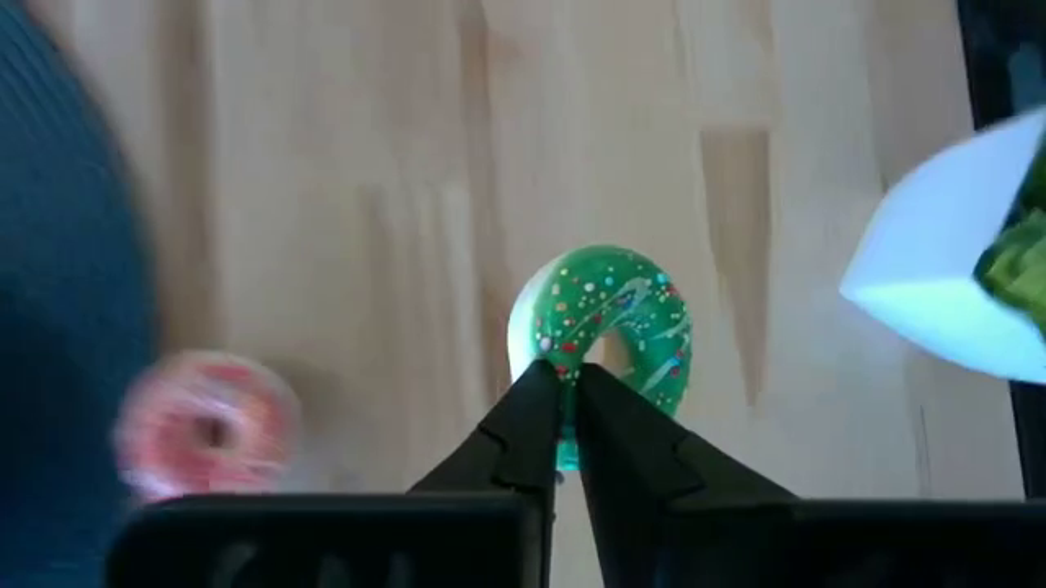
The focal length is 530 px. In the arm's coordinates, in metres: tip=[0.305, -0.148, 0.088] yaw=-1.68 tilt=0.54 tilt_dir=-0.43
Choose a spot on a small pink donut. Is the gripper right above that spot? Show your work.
Small pink donut: at (208, 418)
Spot straight below the gripper: (510, 389)
Offset right in the picture ≈ -0.099 m
Offset up in the picture ≈ -0.009 m
Picture right, in the arm's axes = (cos(yaw), sin(yaw)) = (cos(-1.68), sin(-1.68)) = (-0.109, -0.994)
Picture up, in the arm's axes = (-sin(yaw), cos(yaw)) = (0.994, -0.109)
Move = offset right · picture right + offset up · picture up = -0.099 · (-0.109, -0.994) + (-0.009) · (0.994, -0.109) = (0.002, 0.099) m
New position = tip + move = (0.305, -0.148) + (0.002, 0.099) = (0.307, -0.049) m
Distance to move = √(0.002² + 0.099²) = 0.099 m
Lined up (within 0.02 m)? 0.099 ≥ 0.02, so no
